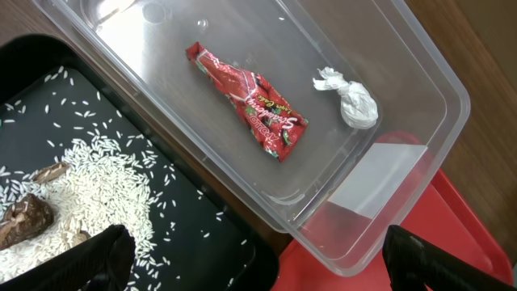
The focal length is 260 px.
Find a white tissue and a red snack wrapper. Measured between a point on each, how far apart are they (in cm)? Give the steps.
White tissue: pixel (359, 114), depth ≈ 26.9 cm
Red snack wrapper: pixel (277, 124), depth ≈ 26.0 cm
Difference in the image plane ≈ 8.6 cm
Depth difference = 26.9 - 26.0 = 0.9 cm
Total distance = √(difference in the image plane² + depth difference²) = √(8.6² + 0.9²) = 8.6 cm
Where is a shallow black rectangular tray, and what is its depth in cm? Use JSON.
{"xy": [211, 259], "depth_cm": 24.8}
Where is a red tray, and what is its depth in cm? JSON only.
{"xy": [442, 221], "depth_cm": 33.6}
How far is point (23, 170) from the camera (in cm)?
20.6
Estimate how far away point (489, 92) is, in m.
0.376
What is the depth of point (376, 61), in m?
0.257
